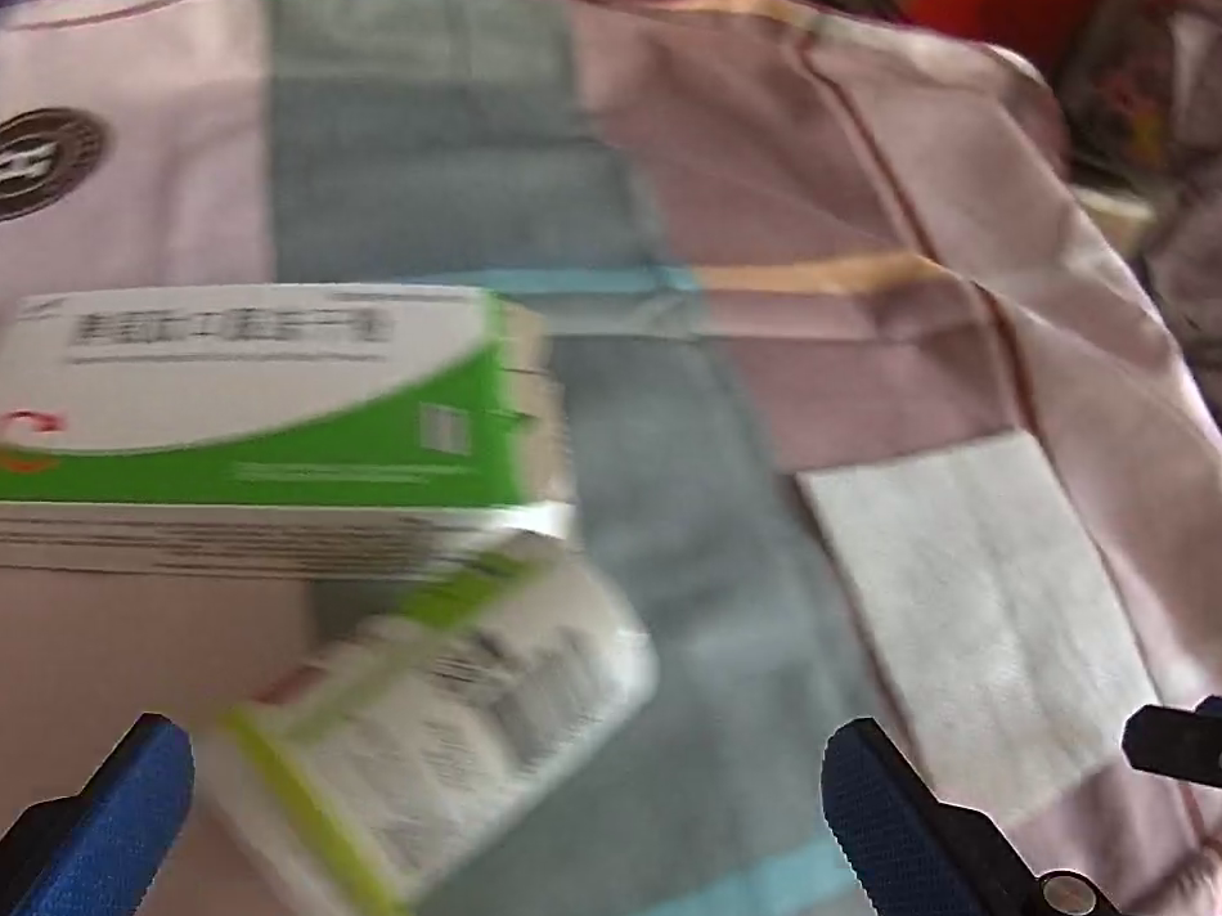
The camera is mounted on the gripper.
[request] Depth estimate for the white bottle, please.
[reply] 13.4 cm
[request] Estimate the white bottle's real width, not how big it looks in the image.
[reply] 4.8 cm
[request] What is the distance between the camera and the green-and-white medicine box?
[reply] 18.6 cm
